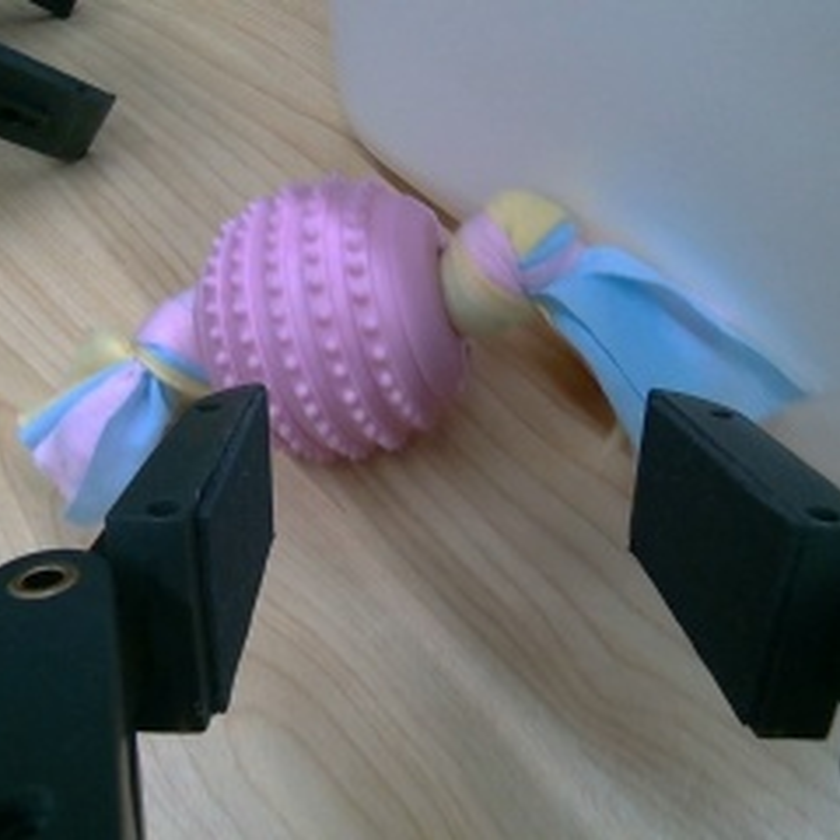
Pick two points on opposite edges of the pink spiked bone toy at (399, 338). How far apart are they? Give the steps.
Physical span ≈ 4.8 cm
Opposite edges: (378, 183), (413, 432)
Span in pixels = √((413 − 378)² + (432 − 183)²) = 251 px
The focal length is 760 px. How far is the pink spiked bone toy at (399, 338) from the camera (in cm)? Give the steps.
Distance = focal length × physical span / span in pixels = 760 × 4.8 / 251 = 14.5 cm
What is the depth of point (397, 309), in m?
0.14
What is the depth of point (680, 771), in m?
0.14
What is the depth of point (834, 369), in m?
0.13
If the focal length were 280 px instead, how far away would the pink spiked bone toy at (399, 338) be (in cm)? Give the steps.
Distance = focal length × physical span / span in pixels = 280 × 4.8 / 251 = 5.4 cm
